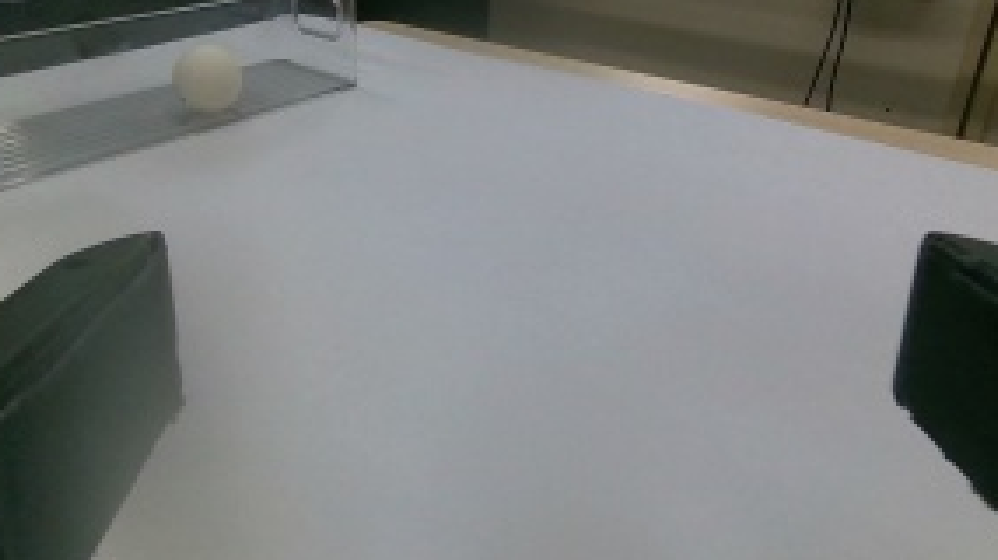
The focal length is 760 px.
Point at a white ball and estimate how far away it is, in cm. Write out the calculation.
Location: (204, 71)
Endpoints: (173, 78), (239, 78)
Apparent span = 239 - 173 = 66 px
Actual span ≈ 3.8 cm
Depth = focal length × actual span / apparent span = 760 × 3.8 / 66 = 43.8 cm
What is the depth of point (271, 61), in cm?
46.1
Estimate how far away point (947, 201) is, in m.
0.353
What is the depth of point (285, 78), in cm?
47.2
